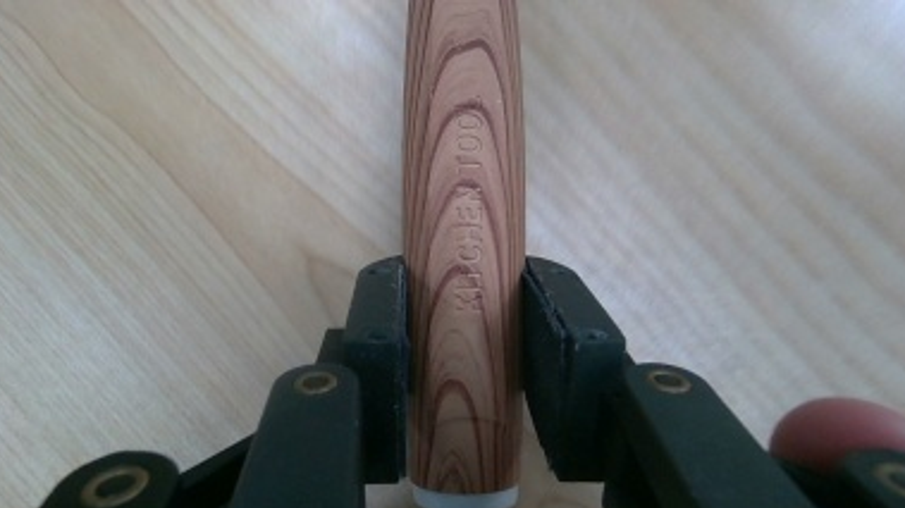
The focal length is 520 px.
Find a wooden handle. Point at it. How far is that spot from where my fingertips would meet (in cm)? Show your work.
Where the fingertips would meet: pixel (474, 316), depth: about 11.2 cm
Wooden handle: pixel (464, 194), depth: about 8.9 cm
Ahead = object depth - fingertip depth = 8.9 - 11.2 = -2.3 cm
Right of the fingertips: about -0.4 cm
Down from the fingertips: about -2.2 cm
Total distance = sqrt(ahead^2 + right^2 + down^2) = sqrt((-2.3)^2 + (-0.4)^2 + (-2.2)^2) = 3.2 cm
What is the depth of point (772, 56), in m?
0.123
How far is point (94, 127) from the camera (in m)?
0.124
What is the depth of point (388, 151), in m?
0.122
